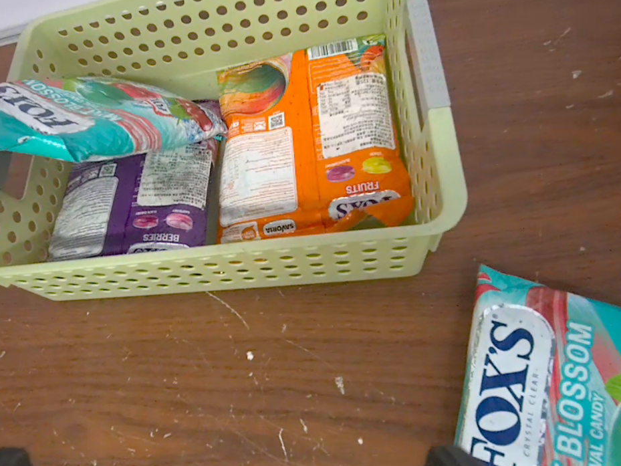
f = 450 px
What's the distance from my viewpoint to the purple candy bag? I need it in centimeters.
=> Around 31 cm
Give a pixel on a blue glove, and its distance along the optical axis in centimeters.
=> The camera can't see the blue glove from here.
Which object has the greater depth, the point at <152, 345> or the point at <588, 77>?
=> The point at <588, 77>
